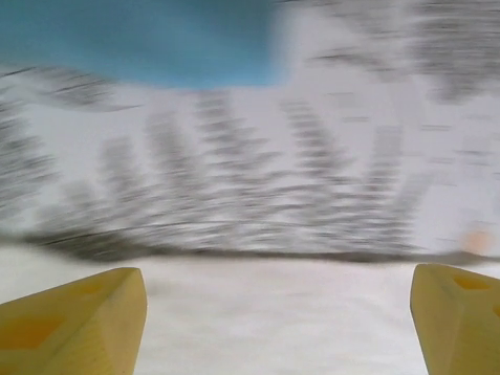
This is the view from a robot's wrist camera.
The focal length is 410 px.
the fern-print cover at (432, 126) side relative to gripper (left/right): Right.
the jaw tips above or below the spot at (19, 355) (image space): Above.
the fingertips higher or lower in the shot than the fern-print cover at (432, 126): Lower.
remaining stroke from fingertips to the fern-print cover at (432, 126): 0.086 metres.
